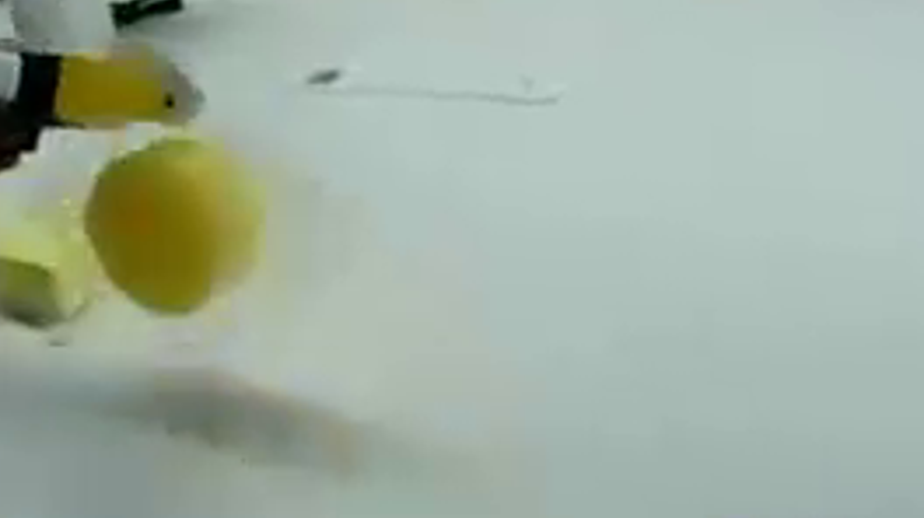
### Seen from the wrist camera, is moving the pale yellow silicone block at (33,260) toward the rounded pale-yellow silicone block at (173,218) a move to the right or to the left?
Right.

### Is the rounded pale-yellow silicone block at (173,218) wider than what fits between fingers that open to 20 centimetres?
No.

